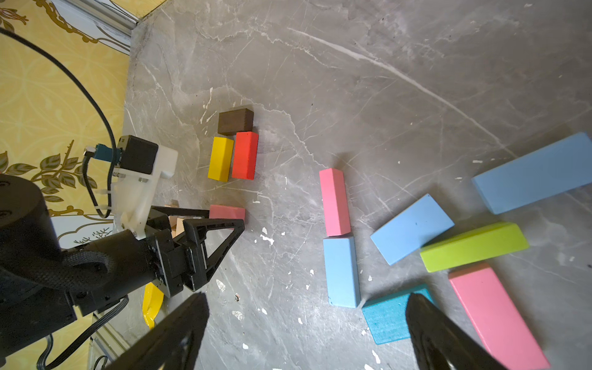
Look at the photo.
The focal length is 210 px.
Q: Teleop here, how wide is the dark brown block at (236, 121) so I can set the jaws?
A: 3.2 cm
Q: What's the depth of the dark brown block at (236, 121) in this frame?
A: 29.7 cm
Q: What depth would a depth sensor at the camera report for the light blue block at (342, 271)?
A: 20.2 cm
Q: which one closer to camera, the teal block at (388, 316) or the green block at (474, 246)?
A: The green block
